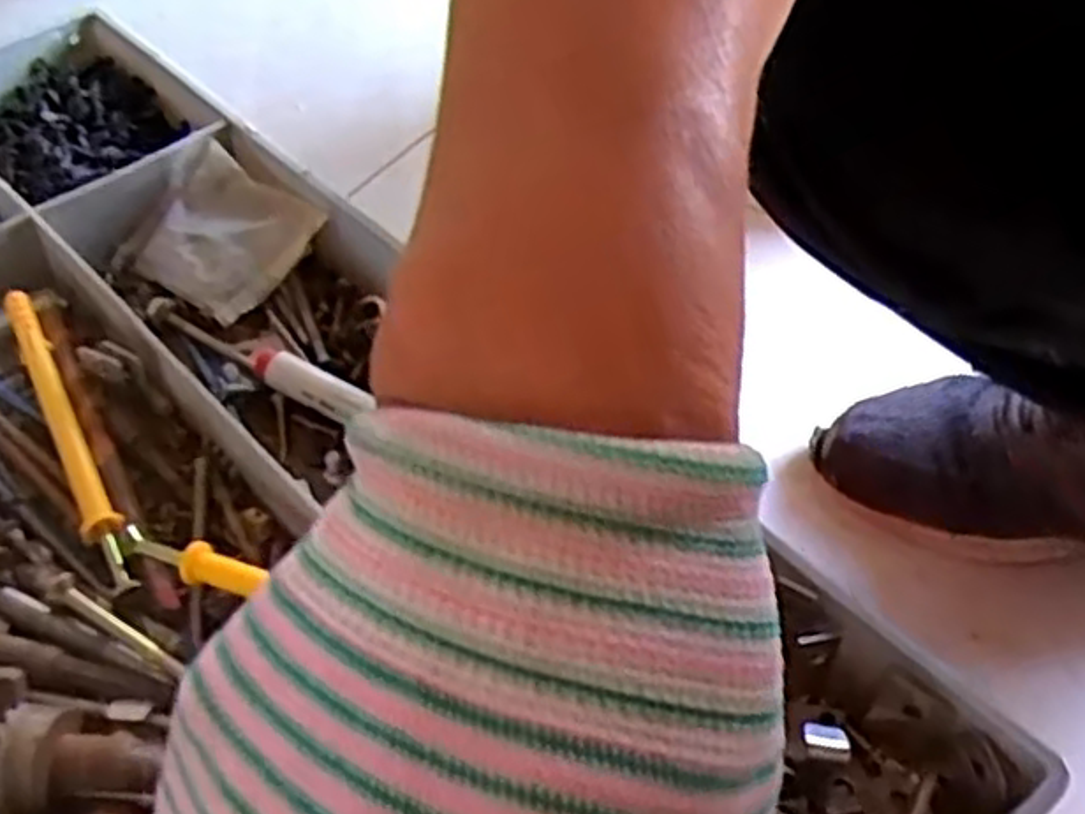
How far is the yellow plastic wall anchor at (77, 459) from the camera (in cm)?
31.8
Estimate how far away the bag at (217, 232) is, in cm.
37.2
